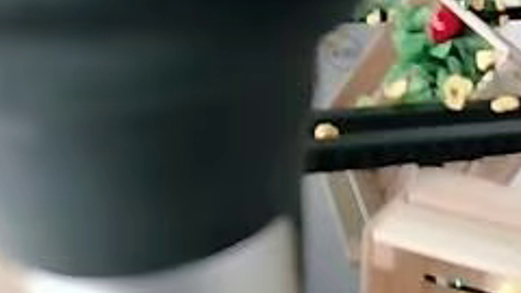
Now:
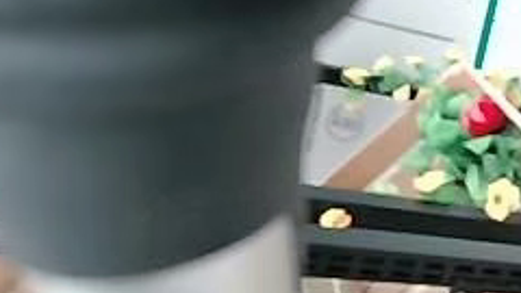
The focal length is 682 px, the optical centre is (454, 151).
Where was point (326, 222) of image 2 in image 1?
[320, 134]
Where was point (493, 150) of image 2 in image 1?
[454, 52]
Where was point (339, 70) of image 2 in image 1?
hidden
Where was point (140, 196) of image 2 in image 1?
on the gripper
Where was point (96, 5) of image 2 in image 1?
on the gripper
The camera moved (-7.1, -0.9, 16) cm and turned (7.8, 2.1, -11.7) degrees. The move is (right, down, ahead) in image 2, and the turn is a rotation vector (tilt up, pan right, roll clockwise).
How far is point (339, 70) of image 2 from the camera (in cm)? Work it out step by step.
Match in image 1: hidden, so can't triangulate
Depth by eye ~ 115.7 cm
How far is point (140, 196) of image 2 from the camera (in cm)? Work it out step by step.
Match in image 1: it moves with the camera, so can't triangulate
Depth by eye ~ 6.8 cm
